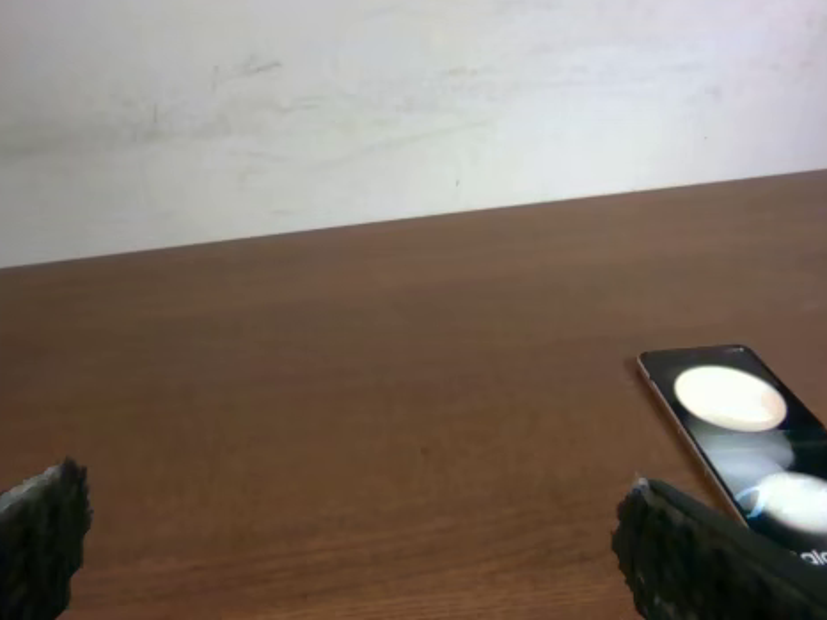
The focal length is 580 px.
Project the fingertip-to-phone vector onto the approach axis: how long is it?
13.5 centimetres.
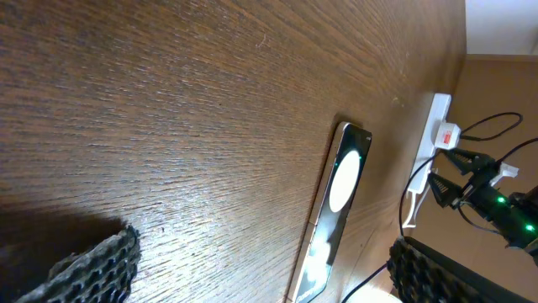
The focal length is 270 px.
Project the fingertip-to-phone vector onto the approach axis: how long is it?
13.4 centimetres.
